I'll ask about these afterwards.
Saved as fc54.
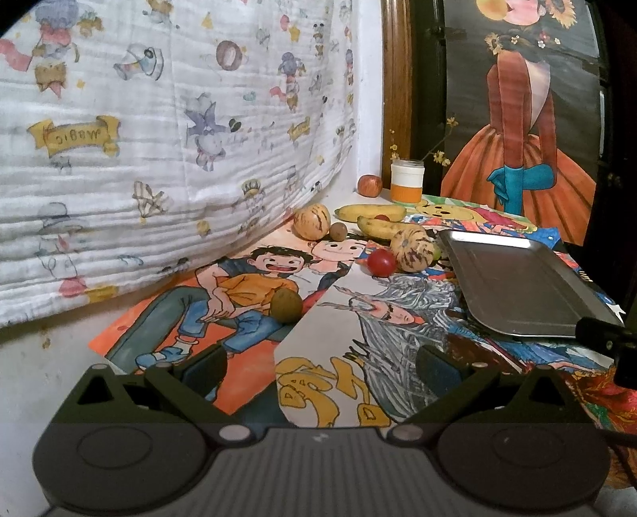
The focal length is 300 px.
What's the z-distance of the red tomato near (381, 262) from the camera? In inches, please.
Around 12.5 inches.

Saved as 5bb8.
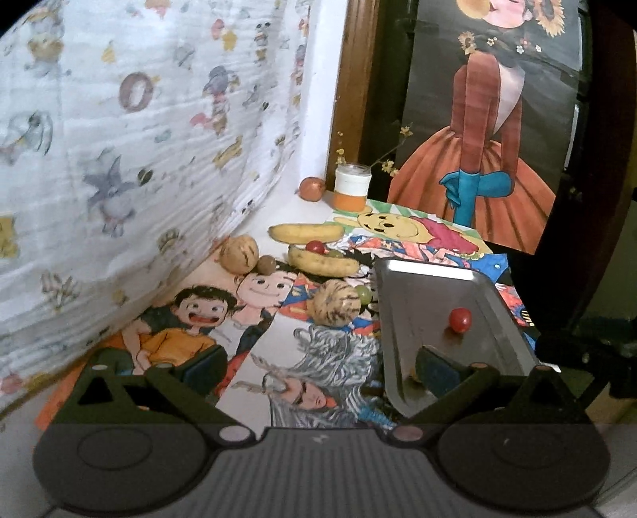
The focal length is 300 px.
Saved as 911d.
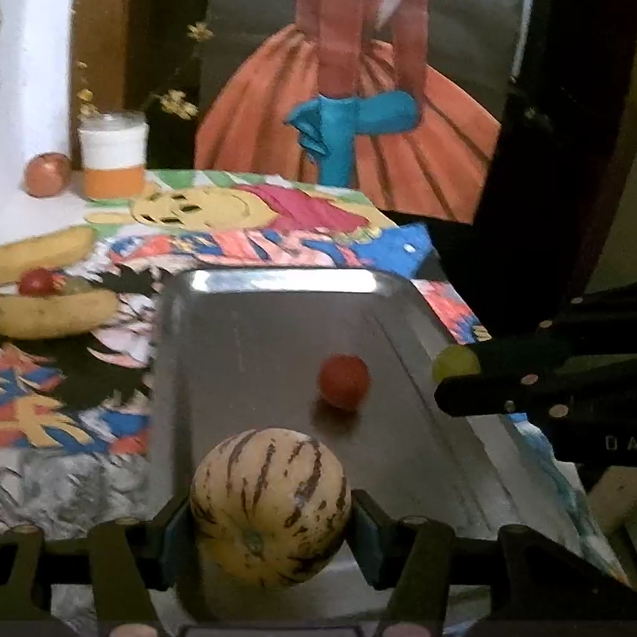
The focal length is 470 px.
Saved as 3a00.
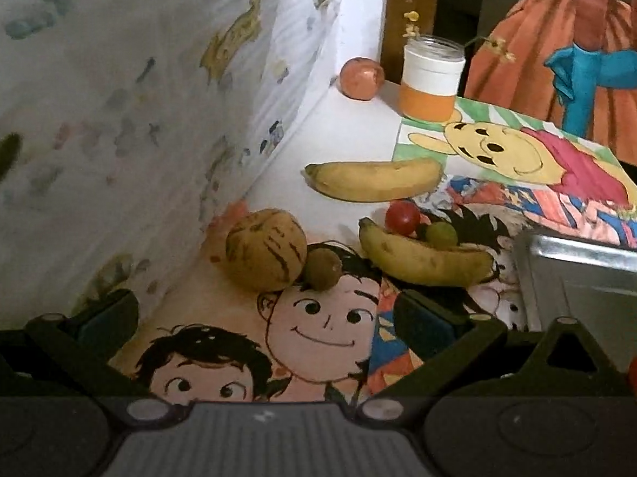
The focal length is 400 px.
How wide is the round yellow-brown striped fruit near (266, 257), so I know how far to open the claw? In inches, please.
Around 2.1 inches.

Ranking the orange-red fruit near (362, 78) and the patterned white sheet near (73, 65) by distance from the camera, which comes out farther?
The orange-red fruit.

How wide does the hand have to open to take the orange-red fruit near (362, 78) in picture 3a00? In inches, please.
Around 2.5 inches.

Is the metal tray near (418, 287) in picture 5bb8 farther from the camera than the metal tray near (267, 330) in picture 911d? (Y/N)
Y.

